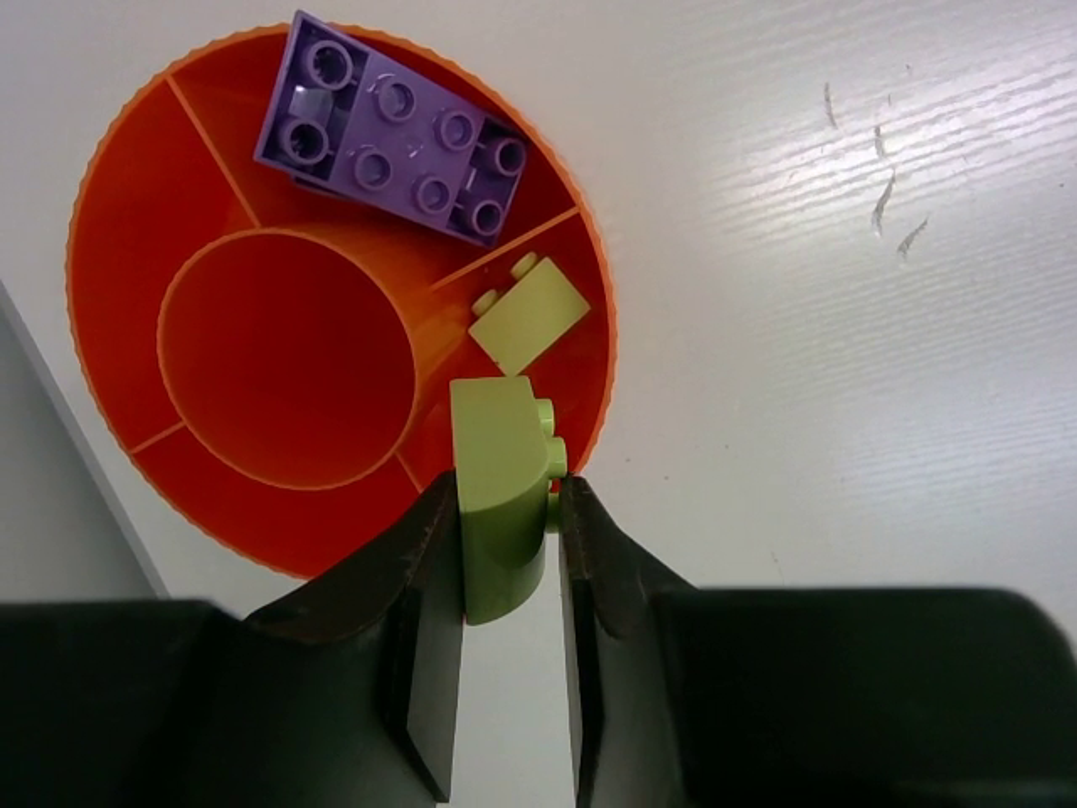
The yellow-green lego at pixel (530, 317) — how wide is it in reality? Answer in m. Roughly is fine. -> Just about 0.02 m.
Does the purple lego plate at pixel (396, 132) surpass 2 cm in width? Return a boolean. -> true
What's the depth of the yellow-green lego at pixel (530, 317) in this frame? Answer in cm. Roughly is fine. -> It's 18 cm away.
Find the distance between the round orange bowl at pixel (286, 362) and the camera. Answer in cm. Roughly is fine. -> The camera is 20 cm from the round orange bowl at pixel (286, 362).
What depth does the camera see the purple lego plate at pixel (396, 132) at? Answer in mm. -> Somewhere near 149 mm.
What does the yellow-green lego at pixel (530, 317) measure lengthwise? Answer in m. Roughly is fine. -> It measures roughly 0.03 m.
